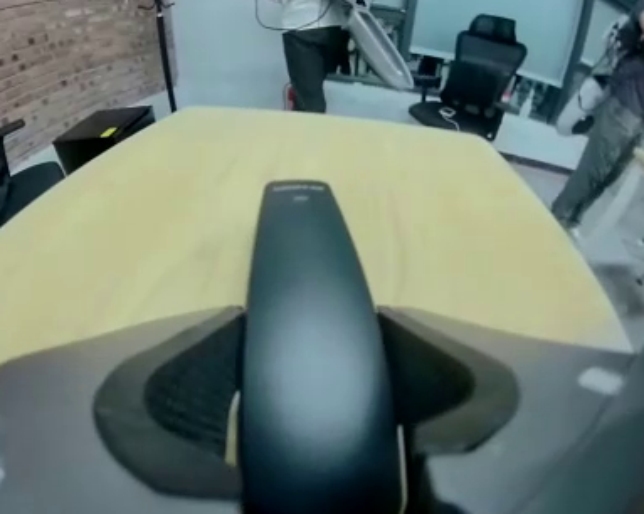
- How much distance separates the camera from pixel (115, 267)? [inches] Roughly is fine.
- 6 inches
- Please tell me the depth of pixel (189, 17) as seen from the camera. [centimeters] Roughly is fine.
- 135 centimeters
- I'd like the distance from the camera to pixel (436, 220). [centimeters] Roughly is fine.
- 23 centimeters
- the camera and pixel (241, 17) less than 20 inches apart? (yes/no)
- no
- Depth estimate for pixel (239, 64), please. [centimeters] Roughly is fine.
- 167 centimeters
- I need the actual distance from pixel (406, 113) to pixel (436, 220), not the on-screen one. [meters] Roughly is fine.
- 2.20 meters
